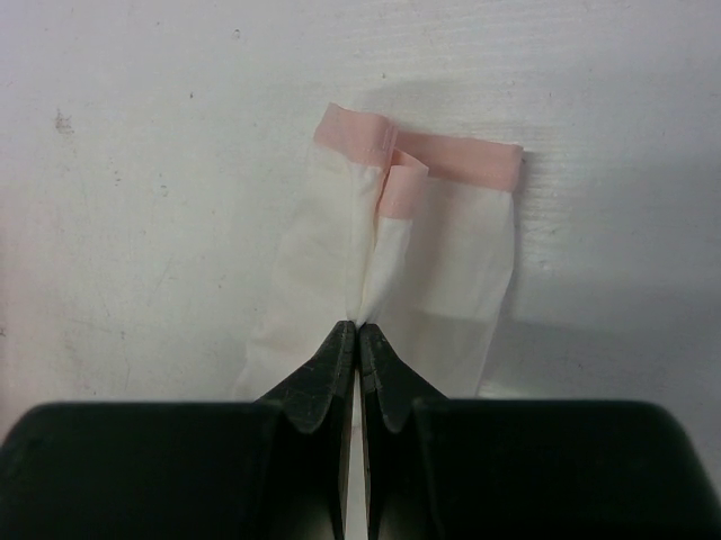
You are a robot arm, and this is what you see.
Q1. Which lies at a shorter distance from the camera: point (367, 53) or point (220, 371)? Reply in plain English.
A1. That would be point (367, 53).

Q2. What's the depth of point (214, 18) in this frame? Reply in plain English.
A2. 213 mm or so.

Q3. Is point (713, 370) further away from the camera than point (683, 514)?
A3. Yep

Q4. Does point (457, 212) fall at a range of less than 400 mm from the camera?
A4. Yep

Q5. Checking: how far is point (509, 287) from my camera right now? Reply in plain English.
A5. Point (509, 287) sits about 167 mm away.

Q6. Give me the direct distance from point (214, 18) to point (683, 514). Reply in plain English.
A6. Close to 247 mm.

